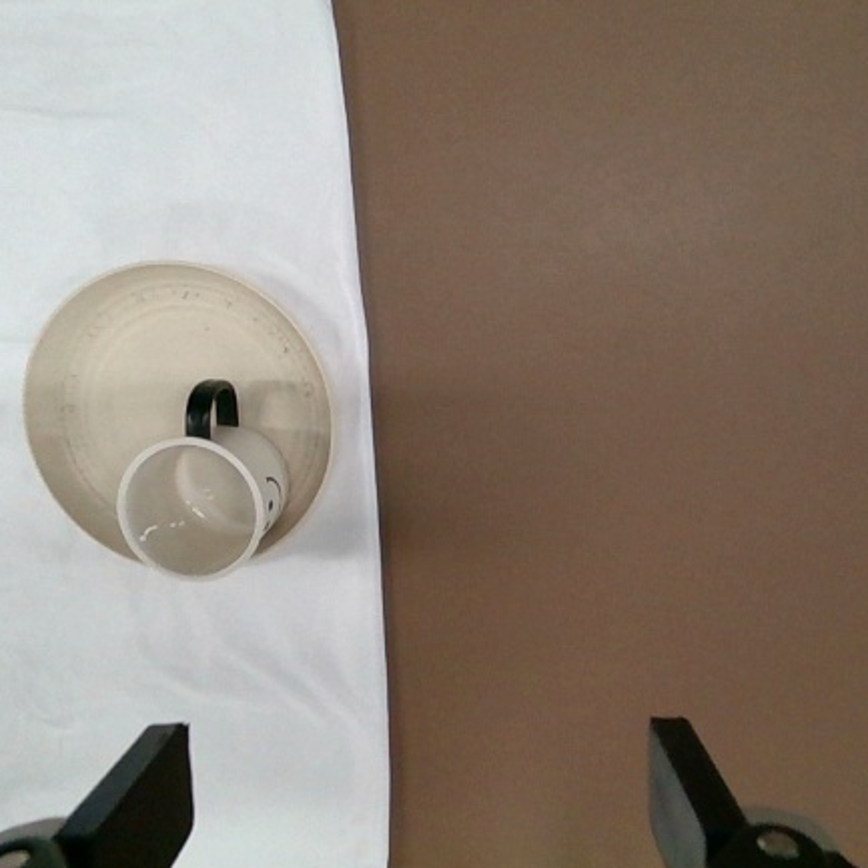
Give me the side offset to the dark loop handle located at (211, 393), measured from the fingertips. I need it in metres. Left 0.158 m.
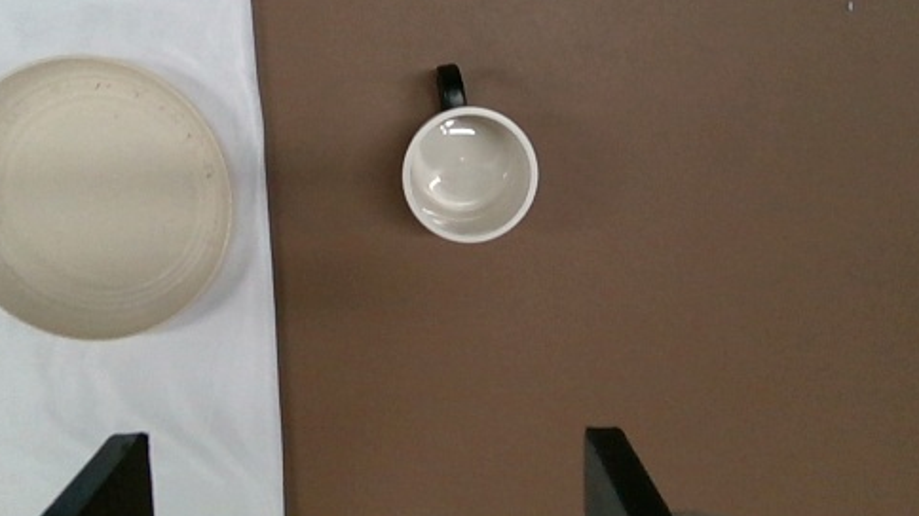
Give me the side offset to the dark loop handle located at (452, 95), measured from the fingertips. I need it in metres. Right 0.041 m.
